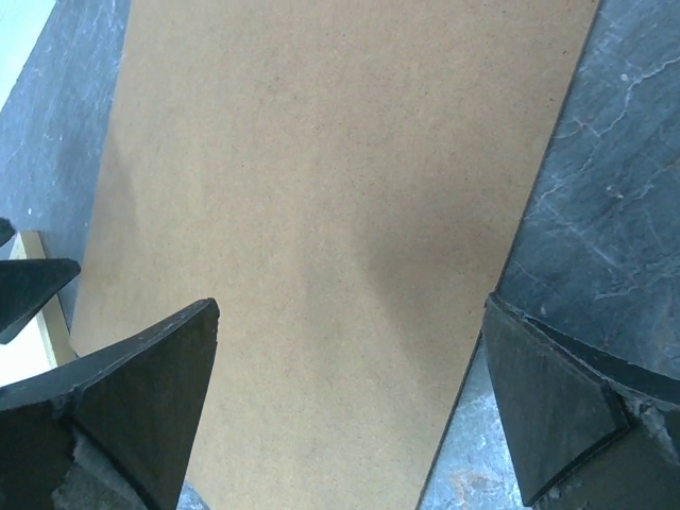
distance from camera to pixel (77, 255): 38.3 cm
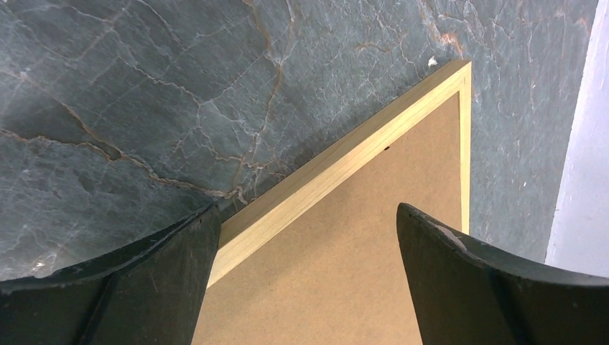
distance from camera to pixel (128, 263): 8.1 cm
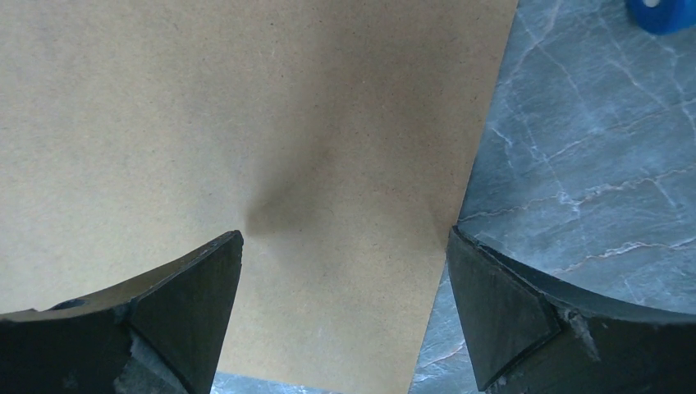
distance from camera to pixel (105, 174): 16.5 cm
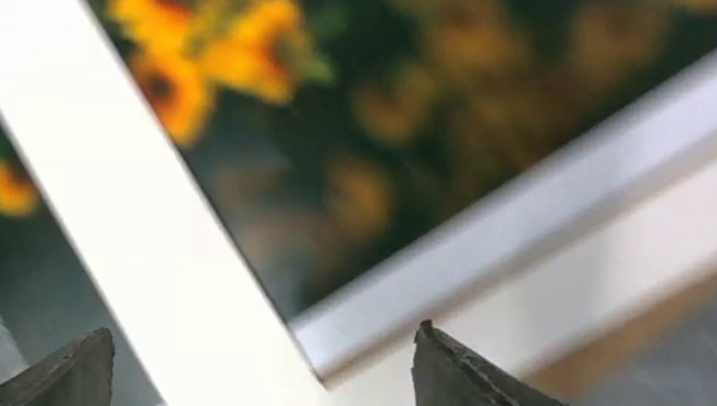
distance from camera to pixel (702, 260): 18.9 cm
